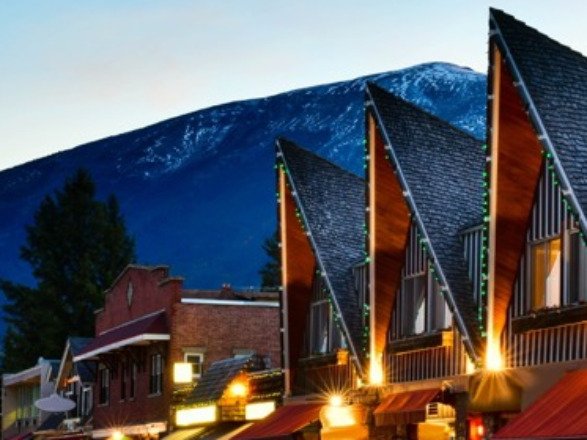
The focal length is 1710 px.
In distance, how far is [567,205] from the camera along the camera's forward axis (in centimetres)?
3427

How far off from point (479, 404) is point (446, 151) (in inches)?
369

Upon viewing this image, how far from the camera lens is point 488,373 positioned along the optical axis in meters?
37.6

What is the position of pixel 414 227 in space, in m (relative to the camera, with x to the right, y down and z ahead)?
(3.08, 0.19, 43.69)

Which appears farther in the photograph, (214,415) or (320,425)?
(214,415)

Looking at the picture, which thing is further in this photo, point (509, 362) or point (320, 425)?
point (320, 425)

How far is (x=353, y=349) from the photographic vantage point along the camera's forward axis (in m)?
46.3

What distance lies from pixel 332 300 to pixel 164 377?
25.2 metres

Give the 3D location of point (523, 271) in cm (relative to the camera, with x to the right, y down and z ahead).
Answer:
(501, 112, 3745)

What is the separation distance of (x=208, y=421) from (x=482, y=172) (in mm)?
19722

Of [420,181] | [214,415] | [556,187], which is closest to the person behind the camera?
[556,187]

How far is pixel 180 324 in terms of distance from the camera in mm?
70872

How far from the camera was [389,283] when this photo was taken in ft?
148

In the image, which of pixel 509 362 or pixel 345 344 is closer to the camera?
pixel 509 362

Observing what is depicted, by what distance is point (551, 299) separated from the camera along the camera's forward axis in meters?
36.2

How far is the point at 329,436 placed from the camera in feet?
152

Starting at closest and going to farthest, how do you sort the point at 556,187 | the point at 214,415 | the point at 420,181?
1. the point at 556,187
2. the point at 420,181
3. the point at 214,415

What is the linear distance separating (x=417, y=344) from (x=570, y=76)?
338 inches

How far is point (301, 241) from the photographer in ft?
170

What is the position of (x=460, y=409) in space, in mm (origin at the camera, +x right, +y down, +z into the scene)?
(3874, 4404, 39676)

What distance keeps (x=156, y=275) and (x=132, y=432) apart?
7098 millimetres

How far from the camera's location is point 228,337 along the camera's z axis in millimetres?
71749

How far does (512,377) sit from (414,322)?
736cm
